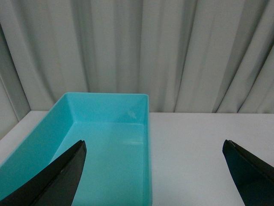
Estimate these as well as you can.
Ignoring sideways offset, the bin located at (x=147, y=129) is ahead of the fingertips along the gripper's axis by 20.5 cm.
